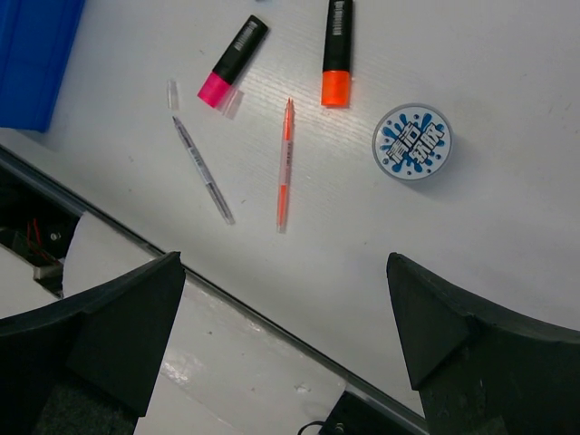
**Question:** Find the true width of the pink highlighter at <232, 62>. Use centimetres. Just the number.
**Answer:** 2.6

**Question:** Estimate the distance that separates the orange pen at <288, 117> and the pink highlighter at <232, 62>. Use centimetres. Just the number.
**Answer:** 8.4

**Question:** Guess how far the orange pen at <288, 117> is from the lens. Use centimetres. Just the number.
**Answer:** 38.0

**Question:** Determine the length of the pink highlighter at <232, 62>. Use centimetres. Just the number.
**Answer:** 10.4

**Question:** How far does the camera sit from the thin grey pen at <192, 149> (centimetres)? Just the number.
**Answer:** 41.6

**Question:** How far is it from the orange highlighter at <339, 24> over to the thin grey pen at <192, 149> (centimetres)? Just the number.
**Answer:** 20.9

